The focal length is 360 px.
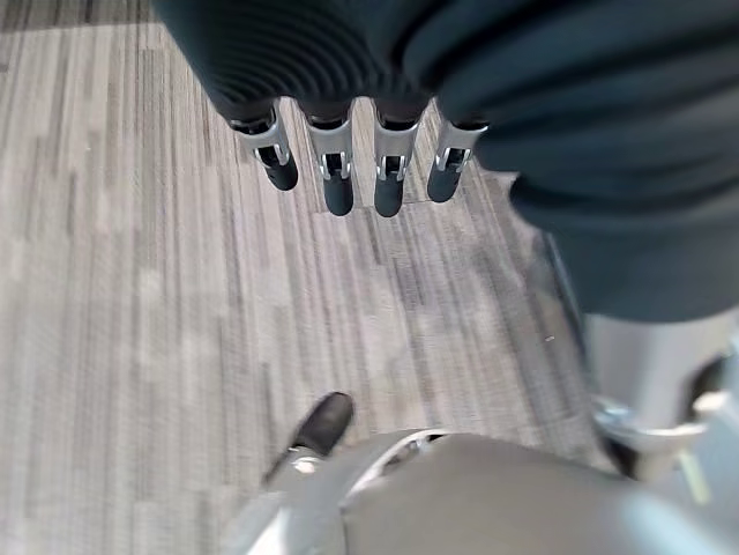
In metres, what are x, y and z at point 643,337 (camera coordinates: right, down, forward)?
(0.077, 0.012, 0.103)

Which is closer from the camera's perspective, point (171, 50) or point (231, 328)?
point (231, 328)

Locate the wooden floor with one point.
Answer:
(140, 290)

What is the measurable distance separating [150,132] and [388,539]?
0.81 metres

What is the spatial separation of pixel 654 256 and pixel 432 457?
0.13m

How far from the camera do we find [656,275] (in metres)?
0.09

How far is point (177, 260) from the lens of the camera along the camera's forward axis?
61.9 centimetres

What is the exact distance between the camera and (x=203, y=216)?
0.65 m

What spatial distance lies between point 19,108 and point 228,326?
599 mm

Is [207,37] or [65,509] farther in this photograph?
[65,509]

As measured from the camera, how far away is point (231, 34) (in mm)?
67

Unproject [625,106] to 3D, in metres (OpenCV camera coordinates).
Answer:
(0.040, -0.030, 0.058)

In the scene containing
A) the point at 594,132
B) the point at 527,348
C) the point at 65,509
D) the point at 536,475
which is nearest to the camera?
the point at 594,132

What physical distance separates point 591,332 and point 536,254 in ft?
2.15

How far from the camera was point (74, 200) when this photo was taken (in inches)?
24.80

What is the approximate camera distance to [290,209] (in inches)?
26.72

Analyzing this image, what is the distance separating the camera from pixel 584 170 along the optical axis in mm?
72

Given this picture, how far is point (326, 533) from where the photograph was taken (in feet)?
0.55
